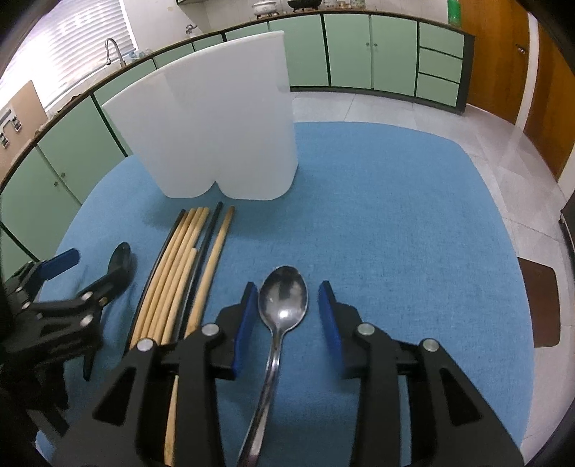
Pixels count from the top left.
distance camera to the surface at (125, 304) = 14.4 cm.
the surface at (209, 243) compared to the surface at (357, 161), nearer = The surface at (209, 243).
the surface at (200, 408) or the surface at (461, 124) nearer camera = The surface at (200, 408).
